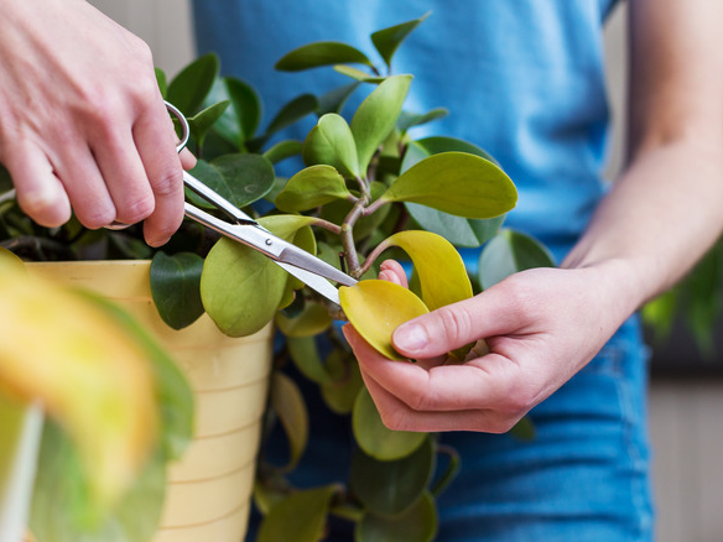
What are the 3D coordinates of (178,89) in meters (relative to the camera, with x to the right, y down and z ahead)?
(-0.11, -0.11, 0.43)

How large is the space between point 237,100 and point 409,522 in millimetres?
300

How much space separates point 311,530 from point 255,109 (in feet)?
0.91

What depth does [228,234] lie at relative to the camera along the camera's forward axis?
0.34 m

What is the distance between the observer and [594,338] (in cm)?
41

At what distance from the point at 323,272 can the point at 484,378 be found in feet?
0.29

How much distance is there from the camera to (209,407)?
0.37 meters

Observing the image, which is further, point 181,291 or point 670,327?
point 670,327

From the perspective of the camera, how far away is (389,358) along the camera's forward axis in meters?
0.31

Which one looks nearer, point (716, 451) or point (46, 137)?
point (46, 137)

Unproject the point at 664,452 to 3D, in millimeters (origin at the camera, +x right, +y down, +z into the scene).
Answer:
(672, 403, 1603)

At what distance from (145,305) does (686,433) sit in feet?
5.01

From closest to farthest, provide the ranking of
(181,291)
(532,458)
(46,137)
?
(46,137), (181,291), (532,458)

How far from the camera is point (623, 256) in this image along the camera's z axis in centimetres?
51

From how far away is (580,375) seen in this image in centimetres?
64

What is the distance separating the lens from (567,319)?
0.39 m

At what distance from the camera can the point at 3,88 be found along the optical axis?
278mm

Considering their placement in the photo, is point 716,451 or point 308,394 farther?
point 716,451

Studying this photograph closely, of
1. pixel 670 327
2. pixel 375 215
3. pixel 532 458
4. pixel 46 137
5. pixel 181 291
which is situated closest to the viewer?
pixel 46 137

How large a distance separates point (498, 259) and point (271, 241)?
17cm

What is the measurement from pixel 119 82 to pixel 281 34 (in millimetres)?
386

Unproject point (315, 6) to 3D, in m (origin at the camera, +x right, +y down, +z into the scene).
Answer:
(-0.04, -0.24, 0.64)

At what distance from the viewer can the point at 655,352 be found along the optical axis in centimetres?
147
